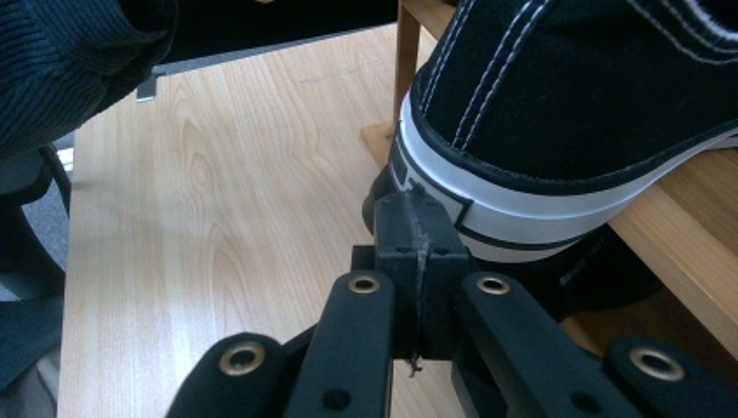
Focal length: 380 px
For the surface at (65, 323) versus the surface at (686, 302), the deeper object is the surface at (65, 323).
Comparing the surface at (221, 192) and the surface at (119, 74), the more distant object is the surface at (221, 192).
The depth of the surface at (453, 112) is 121 mm.
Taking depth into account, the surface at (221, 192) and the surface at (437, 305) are 332 mm apart.
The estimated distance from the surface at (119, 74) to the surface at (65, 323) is 208 mm.
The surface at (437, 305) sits 83 mm from the camera.
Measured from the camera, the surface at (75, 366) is 280 mm away.
